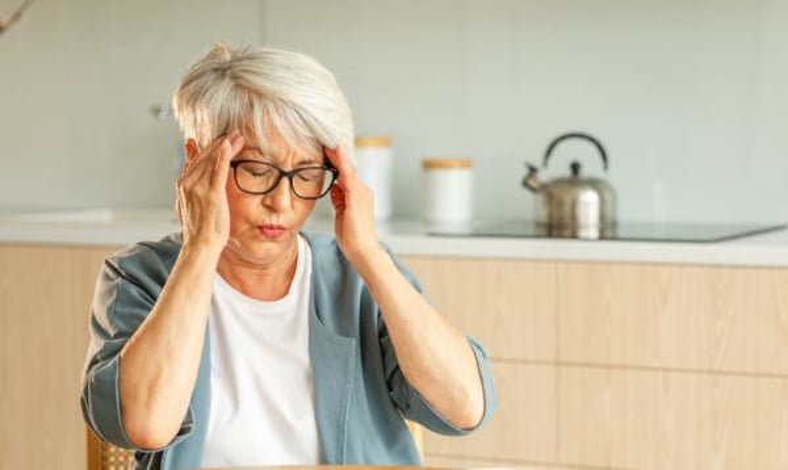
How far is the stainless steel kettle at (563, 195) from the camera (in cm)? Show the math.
Edge pixels: (571, 131), (571, 238)
Actual span ~ 25.1 cm
Apparent span = 238 - 131 = 107 px
Focal length ~ 1320 px
Depth = focal length * actual span / apparent span = 1320 * 25.1 / 107 = 309.6 cm
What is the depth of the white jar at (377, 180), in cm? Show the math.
Edge pixels: (376, 136), (376, 220)
Actual span ~ 21.9 cm
Apparent span = 220 - 136 = 84 px
Depth = focal length * actual span / apparent span = 1320 * 21.9 / 84 = 344.1 cm
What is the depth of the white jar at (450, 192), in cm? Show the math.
Edge pixels: (448, 158), (448, 227)
Actual span ~ 17.5 cm
Apparent span = 227 - 158 = 69 px
Depth = focal length * actual span / apparent span = 1320 * 17.5 / 69 = 334.8 cm
